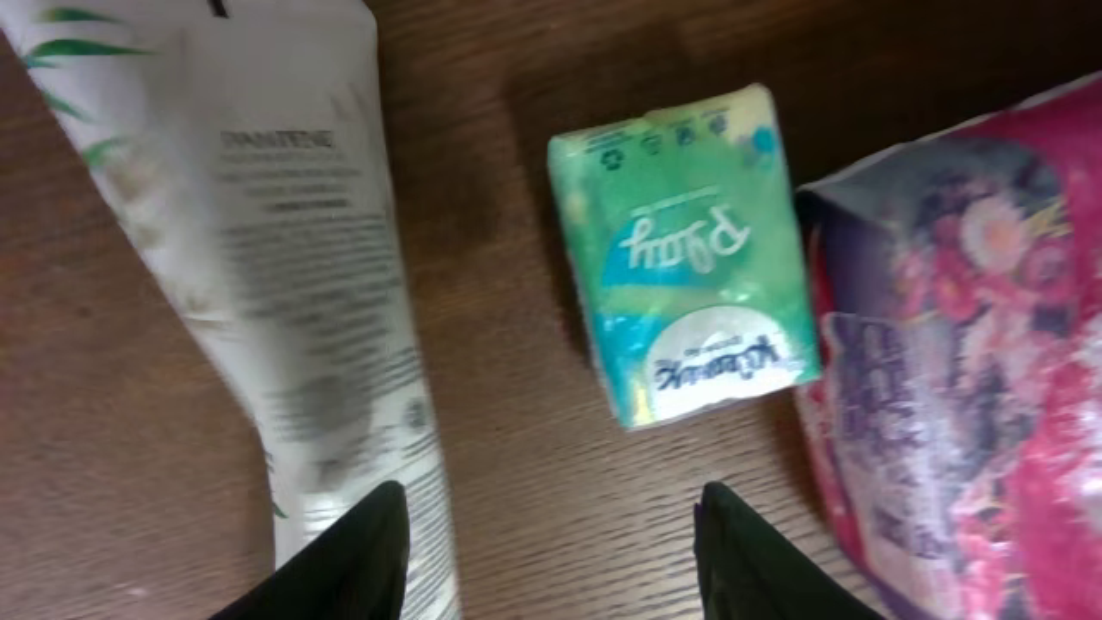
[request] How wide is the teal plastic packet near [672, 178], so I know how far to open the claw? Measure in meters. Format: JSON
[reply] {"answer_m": 0.052}
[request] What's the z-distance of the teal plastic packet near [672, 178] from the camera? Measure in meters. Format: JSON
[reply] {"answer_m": 0.127}
